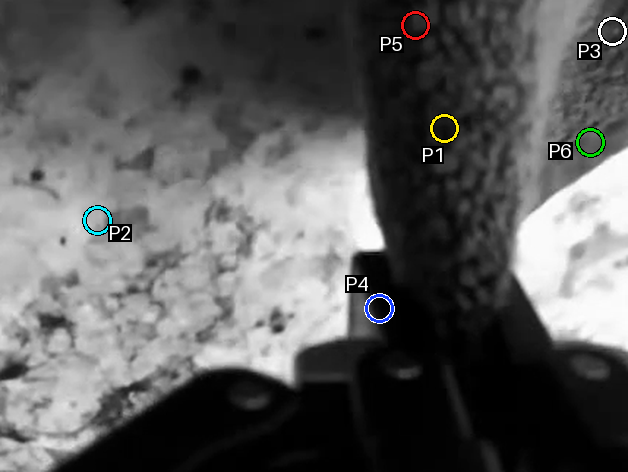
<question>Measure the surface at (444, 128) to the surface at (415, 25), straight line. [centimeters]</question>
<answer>about 1.4cm</answer>
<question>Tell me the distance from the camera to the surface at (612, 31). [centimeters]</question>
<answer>about 21.1cm</answer>
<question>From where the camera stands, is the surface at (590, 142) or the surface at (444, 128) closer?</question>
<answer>the surface at (444, 128)</answer>
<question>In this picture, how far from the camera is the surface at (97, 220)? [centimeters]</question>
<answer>about 23.7cm</answer>
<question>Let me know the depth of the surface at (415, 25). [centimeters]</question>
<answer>about 14.3cm</answer>
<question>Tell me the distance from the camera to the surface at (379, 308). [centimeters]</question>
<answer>about 14.7cm</answer>
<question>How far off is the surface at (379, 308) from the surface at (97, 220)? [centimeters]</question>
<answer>about 10.8cm</answer>
